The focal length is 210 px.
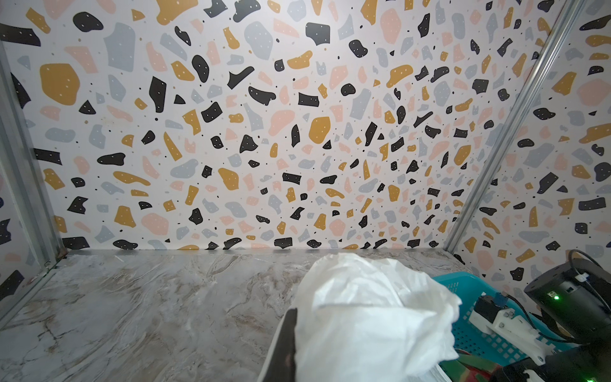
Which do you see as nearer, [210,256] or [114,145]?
[114,145]

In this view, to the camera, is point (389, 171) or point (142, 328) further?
point (389, 171)

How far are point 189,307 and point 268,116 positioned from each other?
41.0 centimetres

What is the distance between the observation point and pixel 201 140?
480 mm

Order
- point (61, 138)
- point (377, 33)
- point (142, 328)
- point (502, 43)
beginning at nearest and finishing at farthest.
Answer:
point (142, 328) → point (61, 138) → point (377, 33) → point (502, 43)

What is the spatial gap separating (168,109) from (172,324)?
386mm

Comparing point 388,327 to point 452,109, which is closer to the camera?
point 388,327

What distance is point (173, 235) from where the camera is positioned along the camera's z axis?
55.3cm

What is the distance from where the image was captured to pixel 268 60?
0.453m

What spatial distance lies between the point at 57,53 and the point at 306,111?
1.476 feet

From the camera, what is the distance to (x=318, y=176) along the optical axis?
0.598 m

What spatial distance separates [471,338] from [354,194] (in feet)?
1.358

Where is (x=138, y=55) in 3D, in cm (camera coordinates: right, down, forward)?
(-29.8, -25.1, 39.2)

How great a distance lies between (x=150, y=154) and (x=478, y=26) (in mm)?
838

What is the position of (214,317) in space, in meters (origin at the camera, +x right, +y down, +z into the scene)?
(-0.167, 0.207, 0.410)

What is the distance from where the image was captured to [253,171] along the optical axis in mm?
542

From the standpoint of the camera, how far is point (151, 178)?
1.587 ft

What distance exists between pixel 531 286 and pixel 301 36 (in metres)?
0.551

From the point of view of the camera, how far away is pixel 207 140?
48.3 cm

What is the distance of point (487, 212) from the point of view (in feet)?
2.452

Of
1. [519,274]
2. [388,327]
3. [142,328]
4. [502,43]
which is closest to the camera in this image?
[388,327]

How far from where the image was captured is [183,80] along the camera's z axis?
426 mm

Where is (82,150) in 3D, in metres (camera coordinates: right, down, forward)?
(-0.436, -0.097, 0.426)
